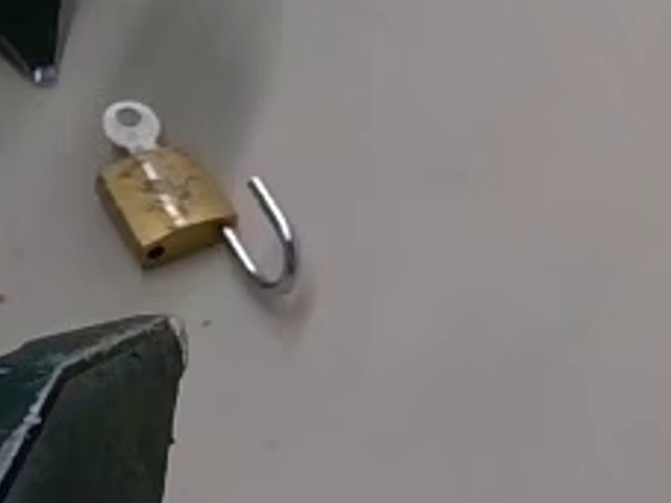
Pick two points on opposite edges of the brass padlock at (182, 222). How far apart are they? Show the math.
Real size ≈ 2.4 cm
Edge pixels: (153, 267), (214, 173)
Size in pixels = √((214 − 153)² + (267 − 173)²) = 112 px
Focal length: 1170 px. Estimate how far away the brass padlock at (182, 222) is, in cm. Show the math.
Distance from the camera = focal length × real size / size in pixels = 1170 × 2.4 / 112 = 25.1 cm
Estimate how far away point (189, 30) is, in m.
0.277
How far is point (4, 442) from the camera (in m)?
0.069
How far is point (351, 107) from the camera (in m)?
0.274
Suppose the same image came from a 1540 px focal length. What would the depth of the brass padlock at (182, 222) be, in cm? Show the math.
Distance from the camera = focal length × real size / size in pixels = 1540 × 2.4 / 112 = 33.0 cm
